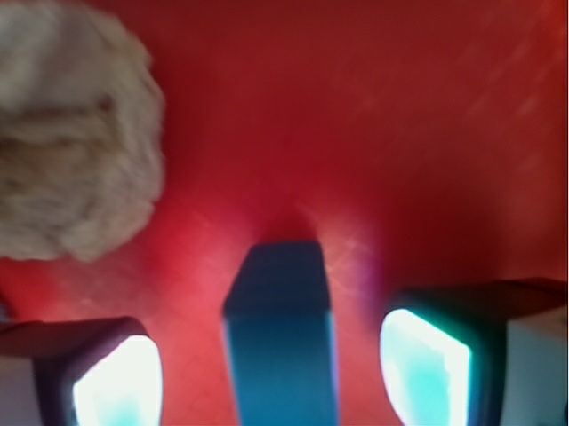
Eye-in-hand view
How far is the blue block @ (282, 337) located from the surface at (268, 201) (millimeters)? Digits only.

34

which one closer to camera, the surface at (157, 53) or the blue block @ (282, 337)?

blue block @ (282, 337)

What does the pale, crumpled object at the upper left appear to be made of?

Cloth or a similar soft material

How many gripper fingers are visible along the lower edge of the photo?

Two

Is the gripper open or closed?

Open

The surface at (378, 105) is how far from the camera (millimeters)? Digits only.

59

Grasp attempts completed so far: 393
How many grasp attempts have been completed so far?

393 grasp attempts

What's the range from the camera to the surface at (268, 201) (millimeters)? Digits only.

66

